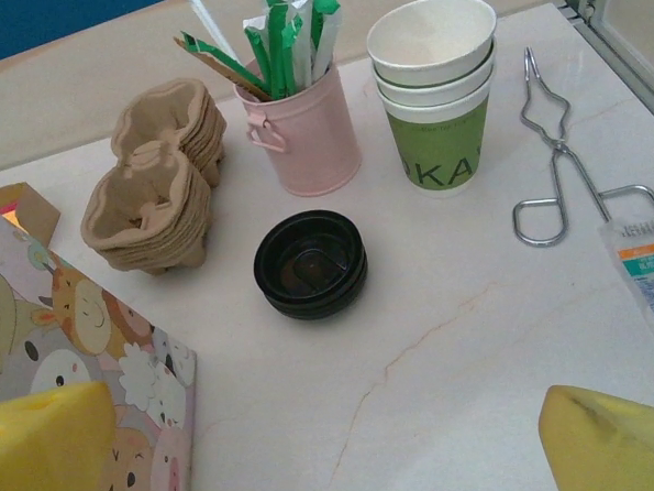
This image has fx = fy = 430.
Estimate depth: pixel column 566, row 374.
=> 0.280 meters
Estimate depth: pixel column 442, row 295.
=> 0.337 meters
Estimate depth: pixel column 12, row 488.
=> 0.065 meters
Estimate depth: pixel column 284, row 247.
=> 0.371 meters
